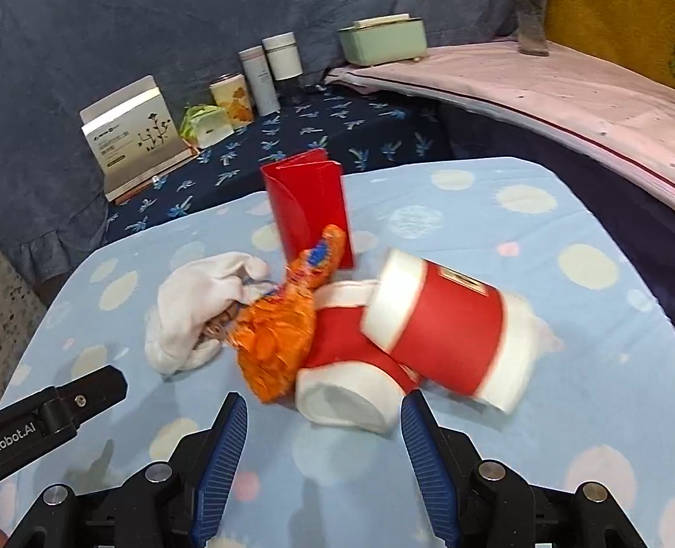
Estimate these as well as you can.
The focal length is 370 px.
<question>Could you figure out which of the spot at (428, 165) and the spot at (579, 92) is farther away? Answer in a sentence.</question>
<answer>In this photo, of the spot at (428, 165) and the spot at (579, 92), the more distant one is the spot at (579, 92).</answer>
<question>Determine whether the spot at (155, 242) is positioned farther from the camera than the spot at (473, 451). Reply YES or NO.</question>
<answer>YES</answer>
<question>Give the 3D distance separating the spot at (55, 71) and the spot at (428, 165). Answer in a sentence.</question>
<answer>A straight line from the spot at (55, 71) to the spot at (428, 165) would be 0.837 m long.</answer>
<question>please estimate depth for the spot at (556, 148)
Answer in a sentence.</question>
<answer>In camera coordinates, the spot at (556, 148) has a depth of 0.526 m.</answer>
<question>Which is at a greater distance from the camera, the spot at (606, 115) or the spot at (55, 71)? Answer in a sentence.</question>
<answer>Of the spot at (606, 115) and the spot at (55, 71), the one with the larger depth is the spot at (55, 71).</answer>
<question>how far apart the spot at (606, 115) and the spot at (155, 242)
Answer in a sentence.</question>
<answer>Going straight from the spot at (606, 115) to the spot at (155, 242) covers 0.660 m.</answer>
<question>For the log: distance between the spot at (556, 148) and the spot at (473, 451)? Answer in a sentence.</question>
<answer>In the real scene, the spot at (556, 148) and the spot at (473, 451) are separated by 0.621 m, point to point.</answer>
